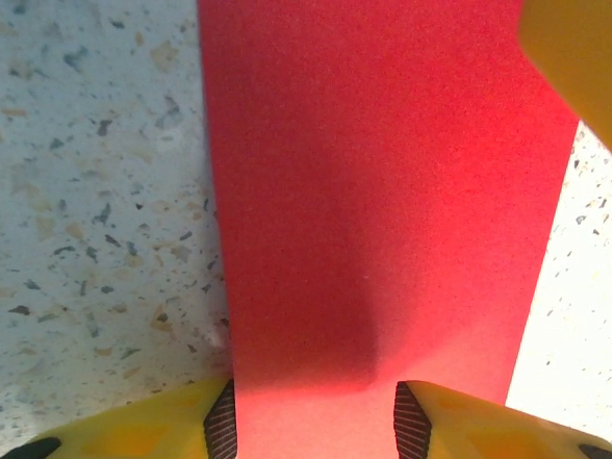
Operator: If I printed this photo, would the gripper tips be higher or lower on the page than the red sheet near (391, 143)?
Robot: Lower.
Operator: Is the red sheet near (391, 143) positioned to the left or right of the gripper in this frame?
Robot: Right.
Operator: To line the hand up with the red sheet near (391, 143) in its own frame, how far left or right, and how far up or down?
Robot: 1.5 centimetres to the right; 5.4 centimetres up.
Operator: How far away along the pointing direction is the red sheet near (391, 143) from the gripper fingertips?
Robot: Approximately 1.7 centimetres.
